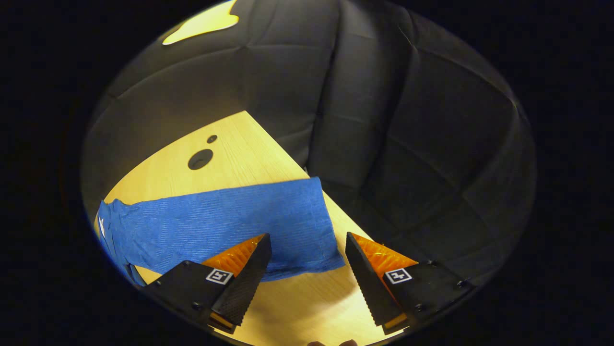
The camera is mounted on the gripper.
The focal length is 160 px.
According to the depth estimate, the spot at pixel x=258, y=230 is 151mm from the camera.
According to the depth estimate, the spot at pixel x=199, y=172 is 203mm from the camera.
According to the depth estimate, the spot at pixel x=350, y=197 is 712mm from the camera.
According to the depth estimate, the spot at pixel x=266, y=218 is 162mm from the camera.
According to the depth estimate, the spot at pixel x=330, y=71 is 377mm from the camera.
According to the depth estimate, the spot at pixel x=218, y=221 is 154mm from the camera.
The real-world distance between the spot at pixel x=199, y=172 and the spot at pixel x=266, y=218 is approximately 148mm.
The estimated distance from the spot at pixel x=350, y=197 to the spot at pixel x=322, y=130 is 377mm.
